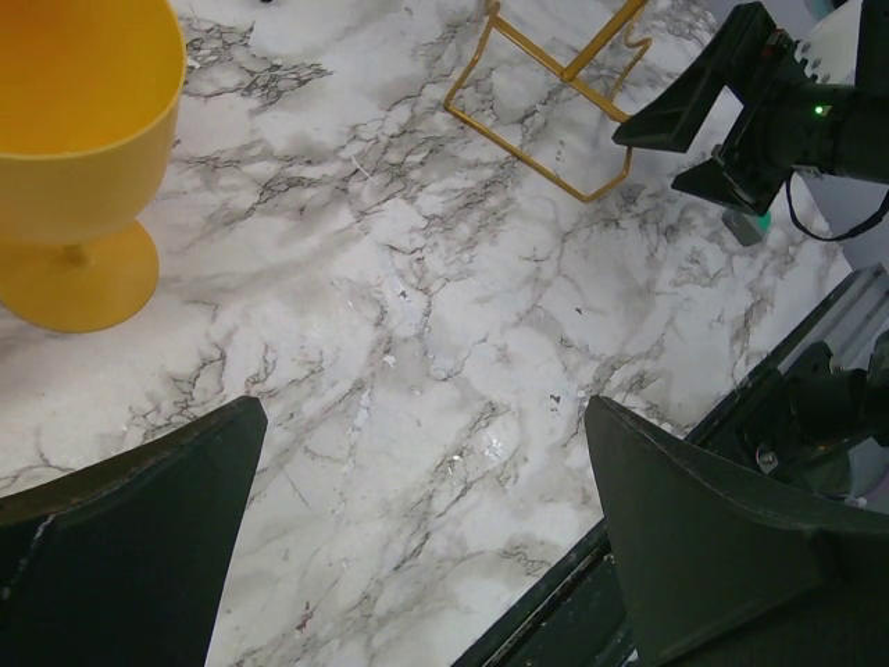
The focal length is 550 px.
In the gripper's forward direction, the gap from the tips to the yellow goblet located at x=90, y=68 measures 11.4 cm.
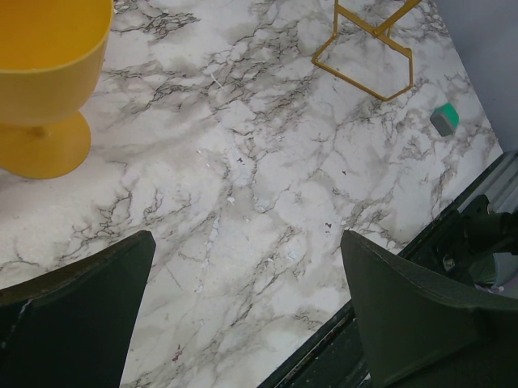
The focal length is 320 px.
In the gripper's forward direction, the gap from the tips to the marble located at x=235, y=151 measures 18.2 cm.
